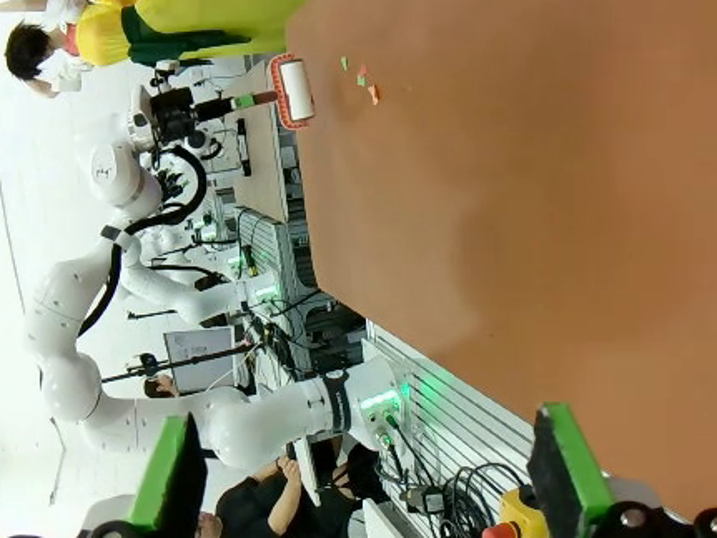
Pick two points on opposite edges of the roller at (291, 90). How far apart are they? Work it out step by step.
Real size ≈ 13.3 cm
Edges: (283, 55), (300, 127)
Size in pixels = √((300 − 283)² + (127 − 55)²) = 74 px
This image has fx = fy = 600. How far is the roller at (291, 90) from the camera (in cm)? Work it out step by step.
Depth = focal length × real size / size in pixels = 600 × 13.3 / 74 = 107.8 cm
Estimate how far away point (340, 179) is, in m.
1.111
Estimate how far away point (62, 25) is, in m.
2.163
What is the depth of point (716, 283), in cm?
37.9
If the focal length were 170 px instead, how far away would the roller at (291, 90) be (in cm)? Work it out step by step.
Depth = focal length × real size / size in pixels = 170 × 13.3 / 74 = 30.6 cm
